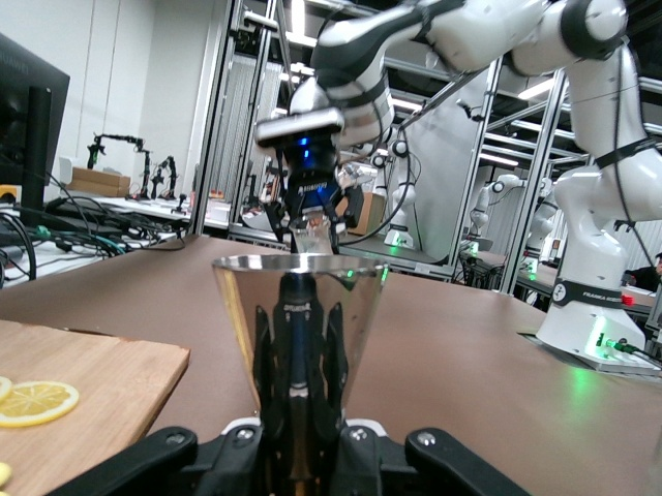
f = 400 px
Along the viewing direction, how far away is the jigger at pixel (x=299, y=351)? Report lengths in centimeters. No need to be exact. Around 10 cm
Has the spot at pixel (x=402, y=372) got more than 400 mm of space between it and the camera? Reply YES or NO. YES
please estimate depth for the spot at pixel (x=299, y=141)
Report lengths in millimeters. Around 503 mm
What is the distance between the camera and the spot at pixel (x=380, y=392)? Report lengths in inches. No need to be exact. Around 19 in
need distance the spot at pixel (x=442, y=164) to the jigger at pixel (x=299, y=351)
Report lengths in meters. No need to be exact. Around 2.67 m
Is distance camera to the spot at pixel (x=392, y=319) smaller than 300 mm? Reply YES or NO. NO
